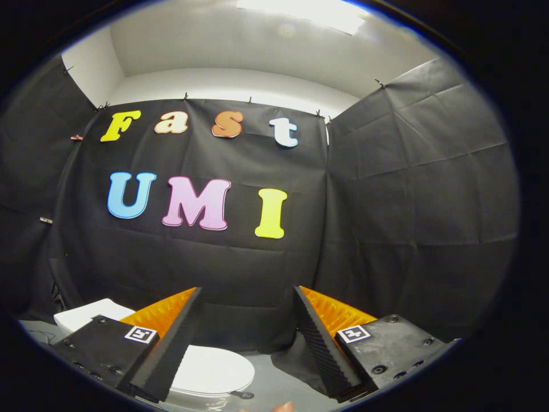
The z-distance from the camera to the black cloth wall at [223, 269] is 0.935 m.
Measured from the camera, the spot at pixel [136, 154] is 0.900 m away.
The z-distance from the camera to the spot at pixel [262, 206] is 1.064 m.
Compared with the spot at pixel [396, 282], the spot at pixel [346, 172] is farther from the lens by 0.491 m.
From where the picture was taken, the spot at pixel [133, 216] is about 0.839 m away.
